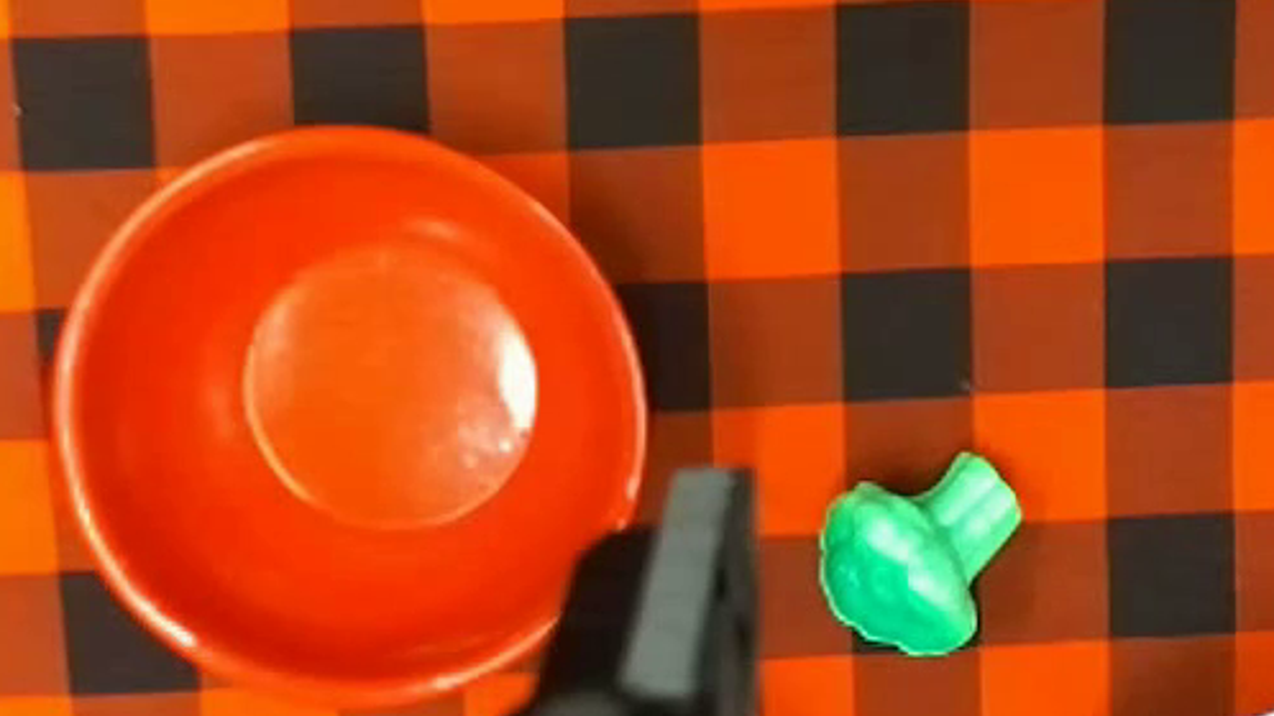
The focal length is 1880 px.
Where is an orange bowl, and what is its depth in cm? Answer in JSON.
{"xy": [346, 354], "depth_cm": 56.8}
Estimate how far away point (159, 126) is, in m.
0.565
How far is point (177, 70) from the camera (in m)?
0.563
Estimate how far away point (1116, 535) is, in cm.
58.7
